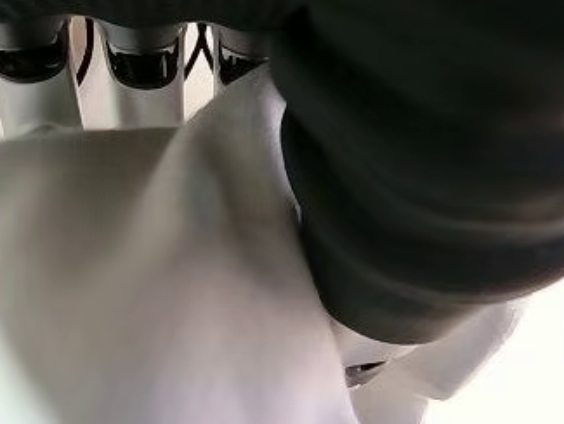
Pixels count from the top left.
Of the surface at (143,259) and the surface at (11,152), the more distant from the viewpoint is the surface at (11,152).
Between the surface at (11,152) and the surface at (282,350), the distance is 74 mm.
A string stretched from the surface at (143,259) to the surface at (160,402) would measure 25 mm.
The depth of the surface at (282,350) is 85 mm.
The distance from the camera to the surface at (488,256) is 75 mm.
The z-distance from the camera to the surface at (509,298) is 79 mm.
